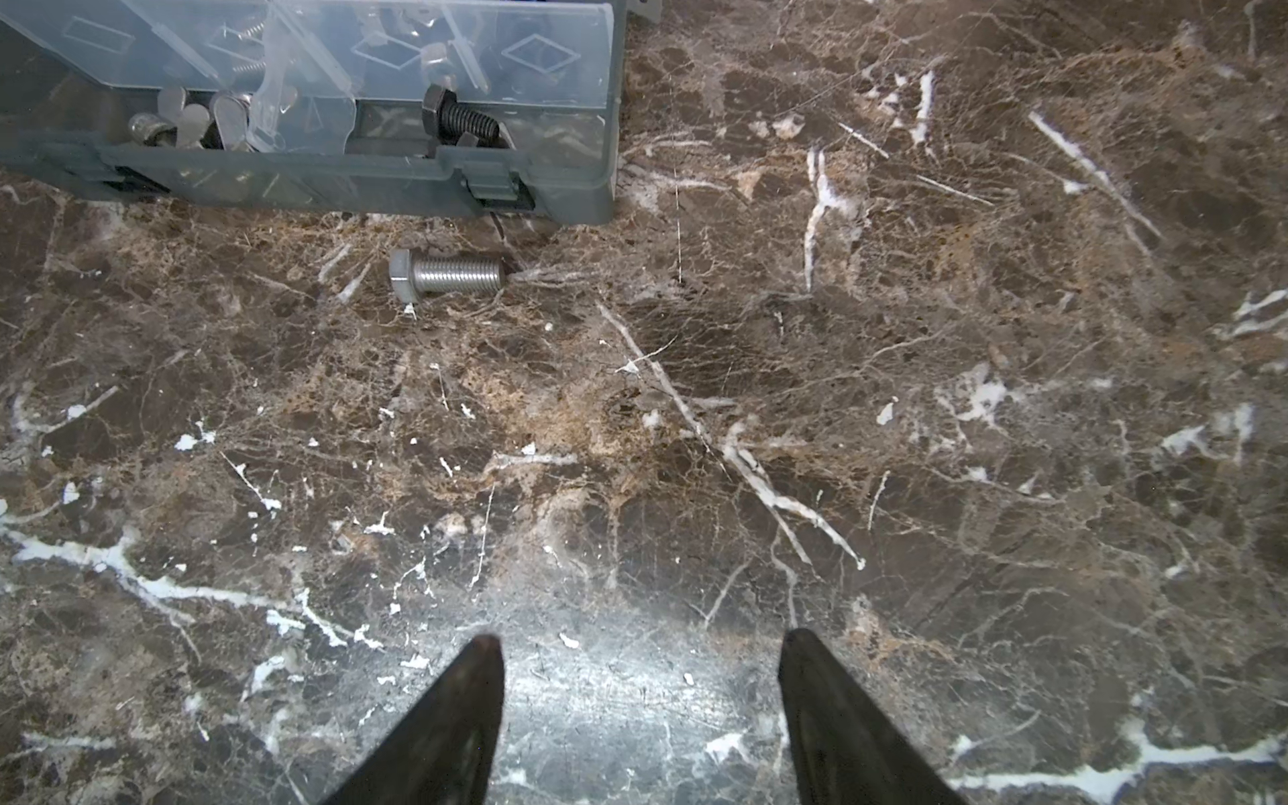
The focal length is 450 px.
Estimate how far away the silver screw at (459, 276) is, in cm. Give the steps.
Physical size: about 5.2 cm
Edges: (390, 276), (504, 276)
Size in the image = 504 - 390 = 114 px
Depth = focal length * physical size / size in the image = 450 * 5.2 / 114 = 20.5 cm
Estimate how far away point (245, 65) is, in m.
0.23
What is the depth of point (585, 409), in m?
0.23
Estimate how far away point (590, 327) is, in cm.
23.0
